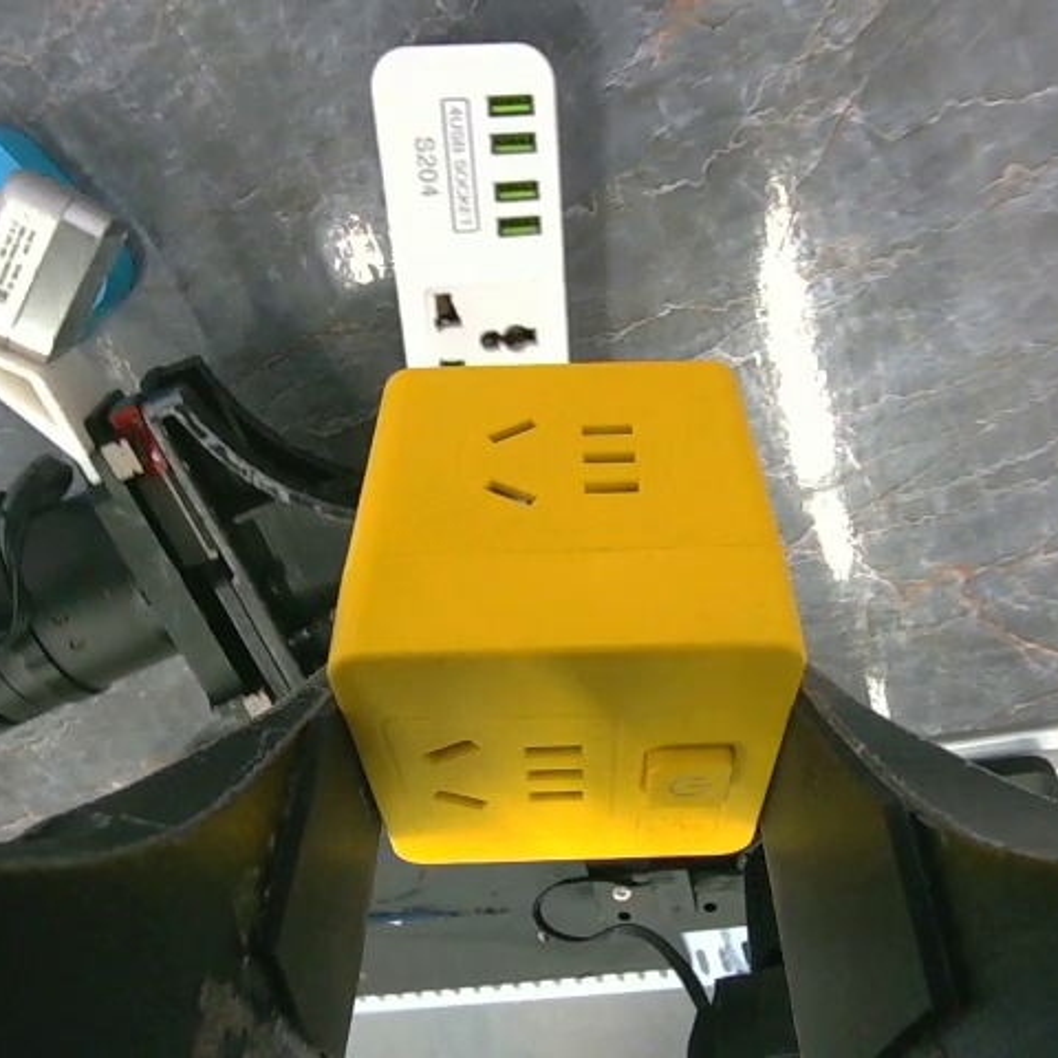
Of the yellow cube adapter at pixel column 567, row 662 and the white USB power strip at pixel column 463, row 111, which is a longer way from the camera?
The white USB power strip is further.
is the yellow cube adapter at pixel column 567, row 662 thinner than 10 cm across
yes
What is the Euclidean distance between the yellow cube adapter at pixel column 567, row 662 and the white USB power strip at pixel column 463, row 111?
They're about 18.1 cm apart.
